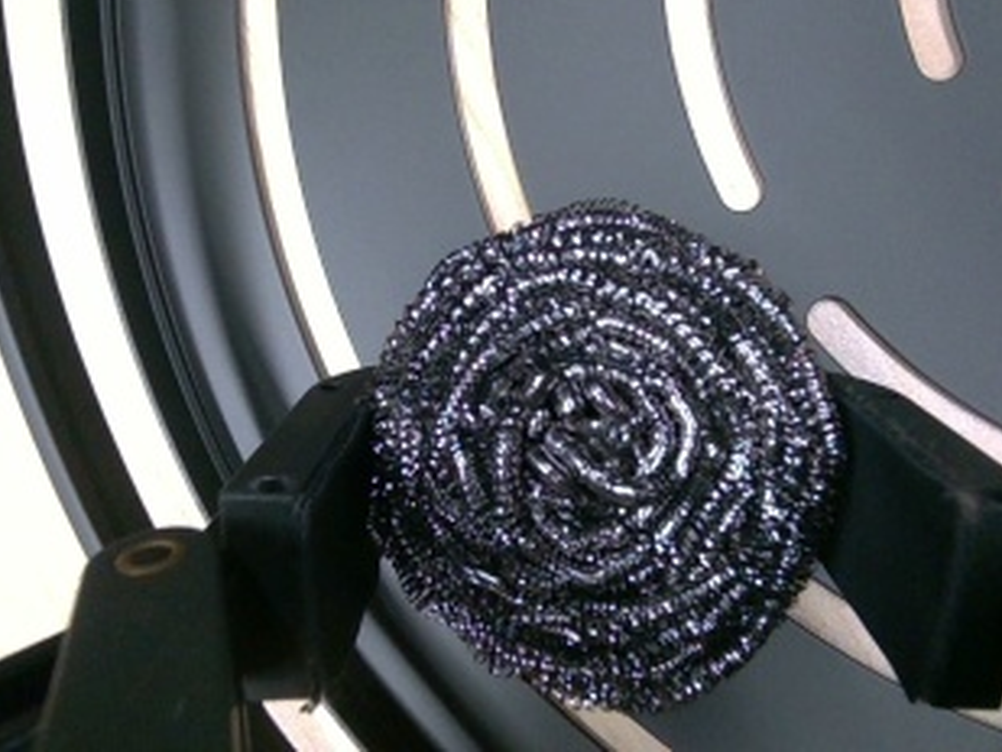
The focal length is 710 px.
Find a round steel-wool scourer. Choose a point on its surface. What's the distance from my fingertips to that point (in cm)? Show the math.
Where the fingertips would meet: pixel (583, 403), depth ≈ 11.2 cm
Round steel-wool scourer: pixel (611, 442), depth ≈ 7.8 cm
Ahead = object depth − fingertip depth = 7.8 − 11.2 = -3.4 cm
Right of the fingertips ≈ 0.0 cm
Down from the fingertips ≈ 0.2 cm
Straight-line distance = √(ahead² + right² + down²) = √((-3.4)² + 0.0² + 0.2²) = 3.4 cm
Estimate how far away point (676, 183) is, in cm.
12.9
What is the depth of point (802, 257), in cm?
12.7
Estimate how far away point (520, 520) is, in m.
0.079
